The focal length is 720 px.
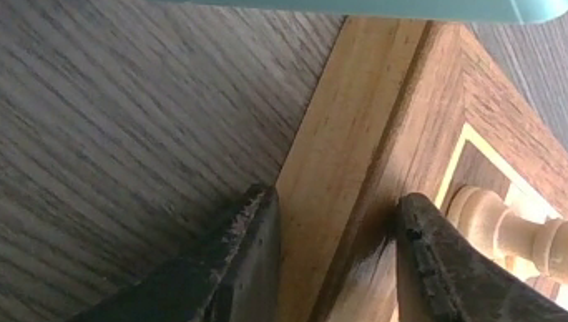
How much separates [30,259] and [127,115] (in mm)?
27

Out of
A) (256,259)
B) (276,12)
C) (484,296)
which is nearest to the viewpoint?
(484,296)

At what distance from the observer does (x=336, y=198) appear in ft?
0.47

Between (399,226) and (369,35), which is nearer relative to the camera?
(399,226)

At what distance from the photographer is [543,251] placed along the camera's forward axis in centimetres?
16.5

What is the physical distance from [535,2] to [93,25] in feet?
0.24

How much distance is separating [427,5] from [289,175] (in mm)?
82

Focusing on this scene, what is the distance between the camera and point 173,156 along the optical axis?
0.13 meters

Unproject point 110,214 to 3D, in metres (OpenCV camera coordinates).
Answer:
(-0.029, 0.009, 0.125)

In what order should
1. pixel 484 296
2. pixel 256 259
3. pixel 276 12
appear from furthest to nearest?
pixel 276 12, pixel 256 259, pixel 484 296

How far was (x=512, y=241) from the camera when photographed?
0.552 ft

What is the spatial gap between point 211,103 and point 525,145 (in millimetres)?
90

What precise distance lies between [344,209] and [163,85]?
0.04 metres

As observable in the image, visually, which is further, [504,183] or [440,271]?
[504,183]

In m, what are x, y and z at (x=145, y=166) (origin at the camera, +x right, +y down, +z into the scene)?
(-0.024, 0.001, 0.128)

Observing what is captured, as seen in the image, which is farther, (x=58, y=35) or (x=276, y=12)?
(x=276, y=12)

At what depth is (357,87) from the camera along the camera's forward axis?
5.97 inches

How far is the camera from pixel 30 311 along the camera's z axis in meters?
0.12

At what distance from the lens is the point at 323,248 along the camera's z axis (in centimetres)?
14.2

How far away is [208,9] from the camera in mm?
131

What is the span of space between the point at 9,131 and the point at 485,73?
104mm

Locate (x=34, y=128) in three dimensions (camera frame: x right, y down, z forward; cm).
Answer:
(-3.8, -0.5, 11.2)

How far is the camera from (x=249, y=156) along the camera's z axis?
0.480ft
